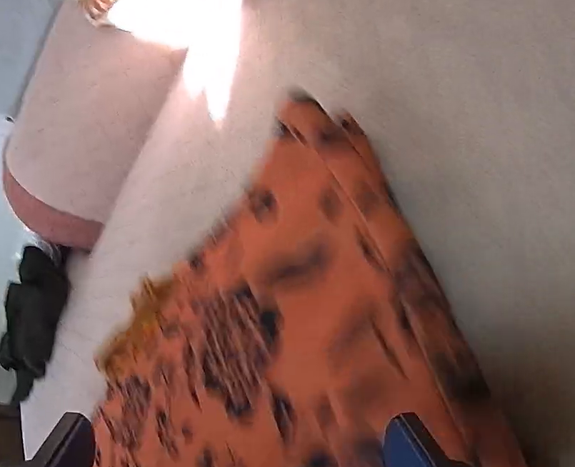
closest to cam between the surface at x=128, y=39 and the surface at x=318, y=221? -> Of the surface at x=128, y=39 and the surface at x=318, y=221, the one in front from the camera's view is the surface at x=318, y=221.
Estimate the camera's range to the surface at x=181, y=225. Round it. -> The surface at x=181, y=225 appears at a camera distance of 41 centimeters.
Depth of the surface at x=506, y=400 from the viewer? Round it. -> The distance between the lens and the surface at x=506, y=400 is 13 centimeters.
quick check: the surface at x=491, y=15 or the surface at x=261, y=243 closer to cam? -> Checking the surface at x=491, y=15 against the surface at x=261, y=243, the one with less depth is the surface at x=491, y=15.
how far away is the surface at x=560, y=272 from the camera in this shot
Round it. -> The depth at the surface at x=560, y=272 is 13 centimeters.
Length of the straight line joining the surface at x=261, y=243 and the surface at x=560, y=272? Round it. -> Between the surface at x=261, y=243 and the surface at x=560, y=272, the distance is 15 centimeters.
